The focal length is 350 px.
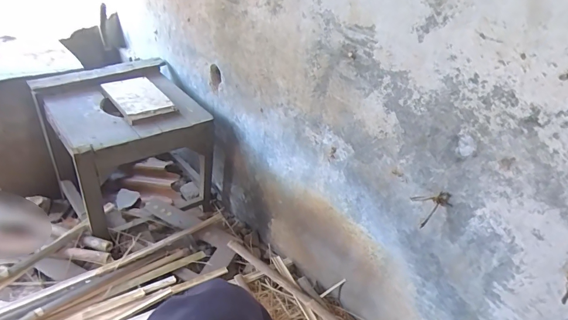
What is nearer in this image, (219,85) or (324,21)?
(324,21)

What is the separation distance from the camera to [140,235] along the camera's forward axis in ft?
3.926

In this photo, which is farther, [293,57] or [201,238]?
[201,238]

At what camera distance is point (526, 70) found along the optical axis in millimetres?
544

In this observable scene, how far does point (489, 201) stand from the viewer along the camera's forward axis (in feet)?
2.157

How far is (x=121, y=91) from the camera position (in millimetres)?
1250

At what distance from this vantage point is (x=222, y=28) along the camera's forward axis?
1098mm

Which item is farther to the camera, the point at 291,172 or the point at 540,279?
the point at 291,172

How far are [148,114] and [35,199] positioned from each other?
24.06 inches

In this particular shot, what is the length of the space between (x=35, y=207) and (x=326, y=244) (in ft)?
3.549

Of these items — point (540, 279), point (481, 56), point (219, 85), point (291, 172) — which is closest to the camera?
point (481, 56)

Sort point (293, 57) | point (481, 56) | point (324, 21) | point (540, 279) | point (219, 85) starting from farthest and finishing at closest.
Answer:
point (219, 85), point (293, 57), point (324, 21), point (540, 279), point (481, 56)

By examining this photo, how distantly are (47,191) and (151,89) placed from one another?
562 millimetres

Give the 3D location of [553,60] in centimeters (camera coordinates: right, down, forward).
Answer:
(39.5, -14.6, 51.7)

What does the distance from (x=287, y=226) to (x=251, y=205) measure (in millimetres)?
173

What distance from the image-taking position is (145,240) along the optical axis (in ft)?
3.960

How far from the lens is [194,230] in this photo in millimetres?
1244

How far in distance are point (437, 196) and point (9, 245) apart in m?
1.267

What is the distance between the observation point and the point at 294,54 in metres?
0.876

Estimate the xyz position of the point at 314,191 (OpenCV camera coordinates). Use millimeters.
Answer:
(88, 91, 1006)

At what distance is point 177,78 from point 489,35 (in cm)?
108.1

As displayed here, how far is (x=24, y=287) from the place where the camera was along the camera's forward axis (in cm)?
104.5

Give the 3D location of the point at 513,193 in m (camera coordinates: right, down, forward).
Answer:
(0.406, 0.058, 0.621)
